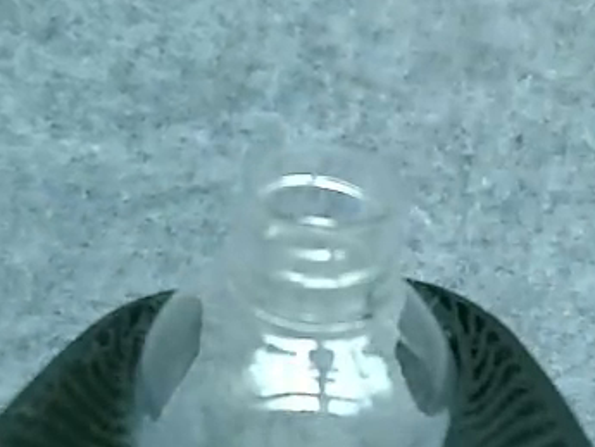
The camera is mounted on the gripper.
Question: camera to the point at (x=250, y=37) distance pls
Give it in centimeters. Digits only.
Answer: 13.7

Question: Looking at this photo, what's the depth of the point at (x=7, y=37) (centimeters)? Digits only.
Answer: 13.3

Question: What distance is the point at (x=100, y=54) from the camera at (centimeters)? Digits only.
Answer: 13.5

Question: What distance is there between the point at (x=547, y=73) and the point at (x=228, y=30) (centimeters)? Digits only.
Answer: 6.1

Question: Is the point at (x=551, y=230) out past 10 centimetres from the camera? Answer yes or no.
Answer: yes

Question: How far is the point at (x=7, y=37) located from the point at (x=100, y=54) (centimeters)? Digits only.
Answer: 1.5

